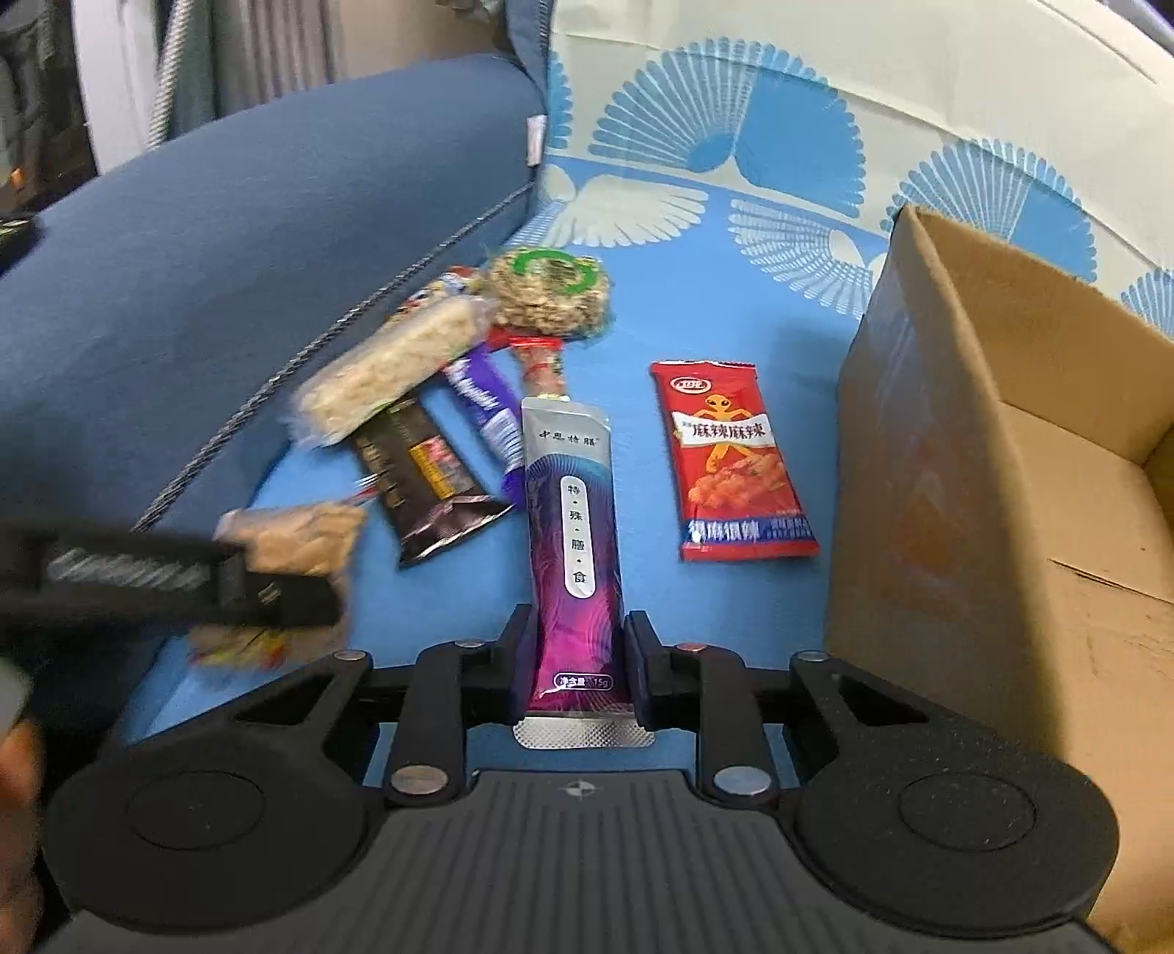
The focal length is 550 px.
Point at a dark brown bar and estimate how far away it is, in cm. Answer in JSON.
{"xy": [426, 478], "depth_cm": 24.1}
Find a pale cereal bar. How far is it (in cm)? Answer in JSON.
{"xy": [389, 368], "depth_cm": 26.4}
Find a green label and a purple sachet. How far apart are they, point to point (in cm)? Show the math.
Green label: pixel (581, 278), depth ≈ 34.6 cm
Purple sachet: pixel (577, 544), depth ≈ 15.7 cm
Difference in the image plane ≈ 15.7 cm
Depth difference = 34.6 − 15.7 = 18.9 cm
Straight-line distance = √(difference in the image plane² + depth difference²) = √(15.7² + 18.9²) = 24.6 cm
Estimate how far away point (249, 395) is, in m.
0.244
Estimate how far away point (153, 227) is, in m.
0.169
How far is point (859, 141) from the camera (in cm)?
40.0
